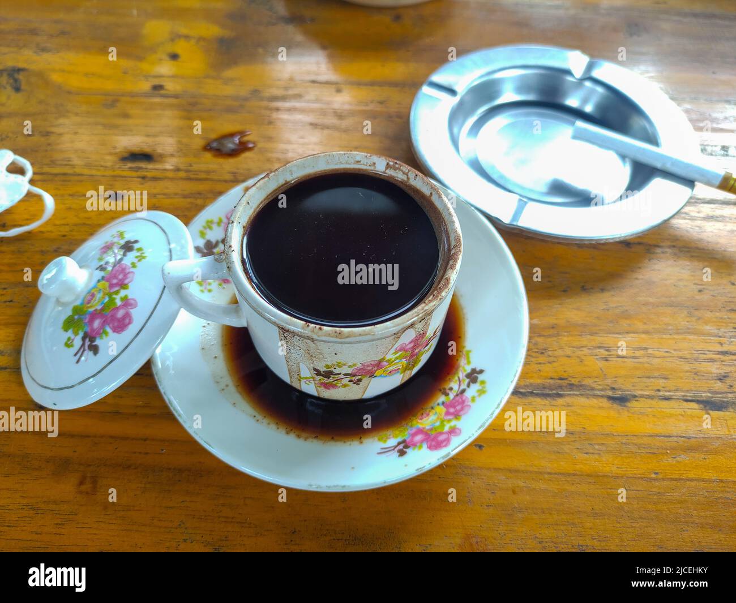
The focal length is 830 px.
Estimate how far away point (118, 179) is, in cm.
37.5
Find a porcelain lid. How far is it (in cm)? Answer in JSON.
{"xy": [102, 311], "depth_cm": 28.9}
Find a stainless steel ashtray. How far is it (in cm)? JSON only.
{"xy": [536, 147], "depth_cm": 39.8}
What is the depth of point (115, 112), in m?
0.399
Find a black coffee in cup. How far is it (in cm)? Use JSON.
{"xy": [342, 249], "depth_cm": 28.0}
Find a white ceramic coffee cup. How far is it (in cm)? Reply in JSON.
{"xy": [321, 343], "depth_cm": 25.7}
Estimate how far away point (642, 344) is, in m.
0.333
